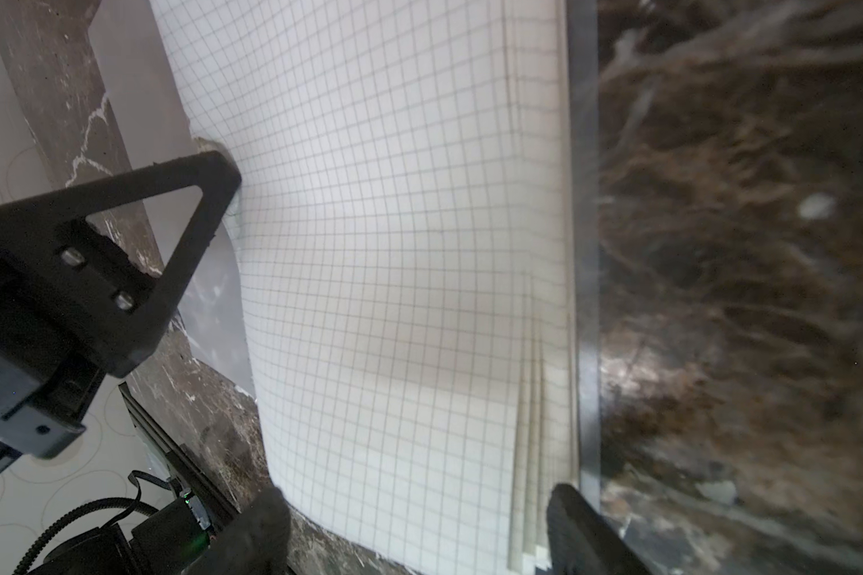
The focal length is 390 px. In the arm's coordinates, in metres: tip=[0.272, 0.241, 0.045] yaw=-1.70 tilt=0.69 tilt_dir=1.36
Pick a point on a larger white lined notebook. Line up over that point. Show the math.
Larger white lined notebook: pixel (368, 68)
Going straight down, the gripper lands at: (454, 467)
Gap right in the picture ~ -0.043 m
Gap up in the picture ~ 0.093 m
Picture right, in the arm's axes = (cos(yaw), sin(yaw)) = (cos(-1.70), sin(-1.70)) = (-0.129, -0.992)
Picture up, in the arm's axes = (-sin(yaw), cos(yaw)) = (0.992, -0.129)
Move = gap right * picture right + gap up * picture up = -0.043 * (-0.129, -0.992) + 0.093 * (0.992, -0.129) = (0.098, 0.031) m
New position = tip + move = (0.272, 0.241) + (0.098, 0.031) = (0.370, 0.272) m
Distance to move = sqrt(0.098**2 + 0.031**2) = 0.103 m
Lined up before moving (within 0.02 m)? 0.103 >= 0.02, so no
